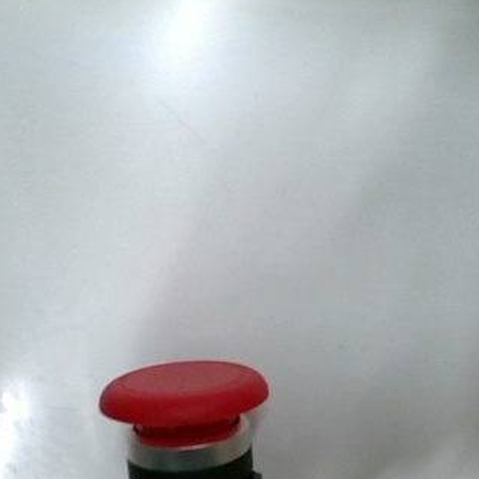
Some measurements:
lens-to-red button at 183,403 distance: 13 cm
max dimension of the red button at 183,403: 4 cm
